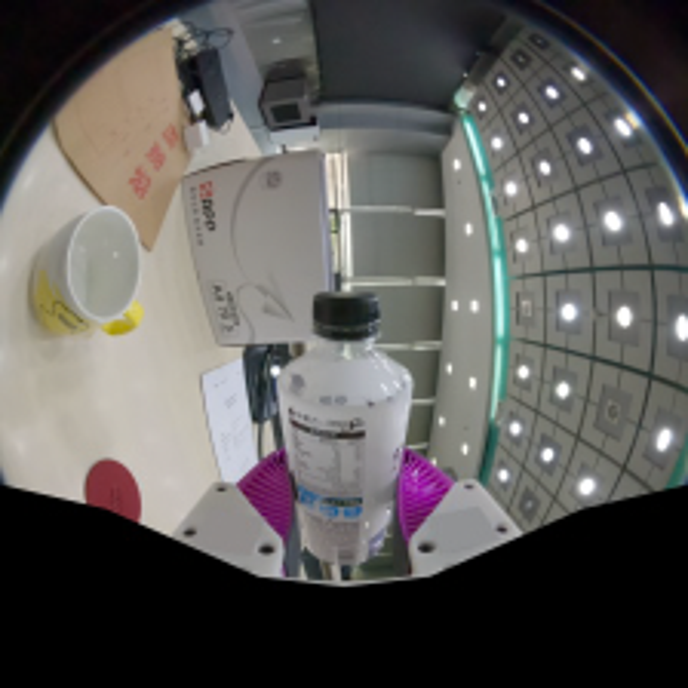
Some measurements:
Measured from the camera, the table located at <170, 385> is 1 foot away.
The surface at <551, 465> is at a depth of 6 feet.
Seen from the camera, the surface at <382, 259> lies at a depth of 16 feet.
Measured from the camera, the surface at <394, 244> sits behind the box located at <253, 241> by 15 feet.
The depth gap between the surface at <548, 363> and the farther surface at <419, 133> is 4 feet.
